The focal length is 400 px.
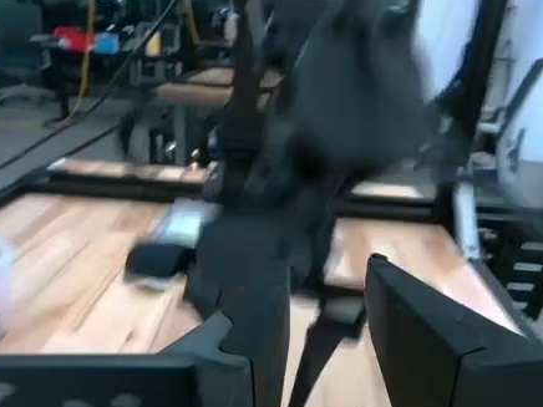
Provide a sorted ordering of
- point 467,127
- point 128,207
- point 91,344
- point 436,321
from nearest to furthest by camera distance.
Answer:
1. point 436,321
2. point 91,344
3. point 467,127
4. point 128,207

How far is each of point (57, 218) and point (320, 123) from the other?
608 mm

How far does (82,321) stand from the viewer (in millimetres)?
435

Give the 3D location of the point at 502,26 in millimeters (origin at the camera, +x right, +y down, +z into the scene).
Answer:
(349, -267, 592)

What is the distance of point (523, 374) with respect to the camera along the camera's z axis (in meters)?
0.043

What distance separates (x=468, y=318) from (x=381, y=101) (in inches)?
4.67

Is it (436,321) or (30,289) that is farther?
(30,289)

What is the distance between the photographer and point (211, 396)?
0.130 feet

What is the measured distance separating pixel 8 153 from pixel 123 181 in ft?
10.863

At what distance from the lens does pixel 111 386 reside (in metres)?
0.036

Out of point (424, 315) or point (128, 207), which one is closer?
point (424, 315)

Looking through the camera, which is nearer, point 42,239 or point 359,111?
point 359,111

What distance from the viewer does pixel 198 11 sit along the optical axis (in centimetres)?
368.0

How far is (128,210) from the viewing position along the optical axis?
69.5 centimetres

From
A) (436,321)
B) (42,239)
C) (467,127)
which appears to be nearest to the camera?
(436,321)

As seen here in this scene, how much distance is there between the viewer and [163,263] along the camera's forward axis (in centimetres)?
25.1

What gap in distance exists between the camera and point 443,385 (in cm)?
6.1

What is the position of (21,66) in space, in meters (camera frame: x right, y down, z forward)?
(-2.953, -1.622, 4.877)

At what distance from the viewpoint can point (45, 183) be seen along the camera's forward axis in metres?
0.735

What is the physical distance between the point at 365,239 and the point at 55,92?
525.1 centimetres

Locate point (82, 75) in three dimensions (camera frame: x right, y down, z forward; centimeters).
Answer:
(-206.9, -140.9, 451.0)

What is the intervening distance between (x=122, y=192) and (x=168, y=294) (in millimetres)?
310

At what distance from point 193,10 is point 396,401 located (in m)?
4.089
